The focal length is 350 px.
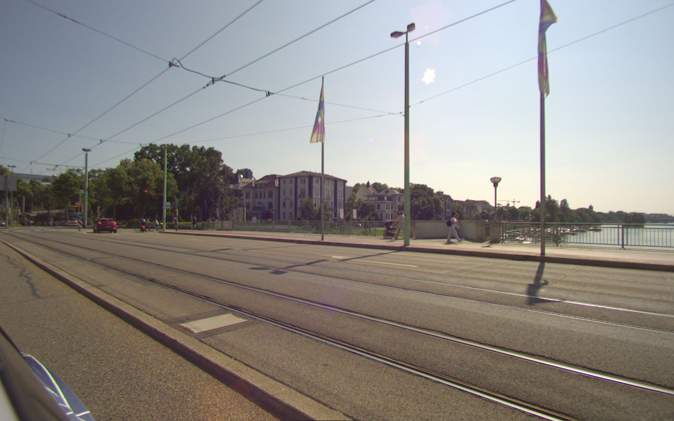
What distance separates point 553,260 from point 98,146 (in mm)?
21506

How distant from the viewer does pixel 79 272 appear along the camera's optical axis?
9.10 m

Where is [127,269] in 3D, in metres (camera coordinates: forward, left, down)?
(9.54, 5.55, 1.59)

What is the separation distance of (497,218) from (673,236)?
6871 millimetres

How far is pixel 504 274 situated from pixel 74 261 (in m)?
13.1

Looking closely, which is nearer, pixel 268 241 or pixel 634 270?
pixel 634 270

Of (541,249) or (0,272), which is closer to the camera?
(0,272)

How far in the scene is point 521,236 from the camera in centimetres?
1821

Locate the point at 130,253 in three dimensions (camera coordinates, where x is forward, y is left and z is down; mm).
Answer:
(14208, 8153, 1724)

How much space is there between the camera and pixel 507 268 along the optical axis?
36.0 ft

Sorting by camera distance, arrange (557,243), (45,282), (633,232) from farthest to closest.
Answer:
(557,243)
(633,232)
(45,282)

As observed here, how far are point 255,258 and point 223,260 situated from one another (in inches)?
42.6

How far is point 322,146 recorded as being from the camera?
70.9 feet

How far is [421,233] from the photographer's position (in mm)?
21908

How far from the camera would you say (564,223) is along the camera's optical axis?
1680cm

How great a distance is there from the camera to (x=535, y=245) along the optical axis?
17.0m

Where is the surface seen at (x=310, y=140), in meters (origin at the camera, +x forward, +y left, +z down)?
(20.94, 1.28, -4.02)

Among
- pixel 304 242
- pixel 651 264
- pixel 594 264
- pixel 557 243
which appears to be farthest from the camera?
pixel 304 242

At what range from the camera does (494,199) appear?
18857 mm

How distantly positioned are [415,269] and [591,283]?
4.18 m

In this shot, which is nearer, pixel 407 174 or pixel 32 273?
pixel 32 273

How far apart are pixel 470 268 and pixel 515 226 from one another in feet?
31.4

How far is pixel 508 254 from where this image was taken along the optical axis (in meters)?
13.8
